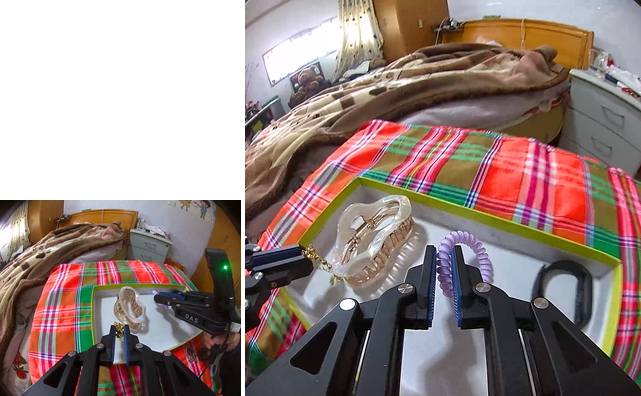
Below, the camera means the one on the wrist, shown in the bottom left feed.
i need the depth for the spot at pixel 106,296
Tell me briefly.
About 211 mm.
Tell me how far into the scene the spot at pixel 70,311 sits, measured from the camera. Tell me briefly.
I'd estimate 179 mm.
I'd like the distance from the camera to the spot at pixel 66,320. Tell me briefly.
I'd estimate 164 mm.
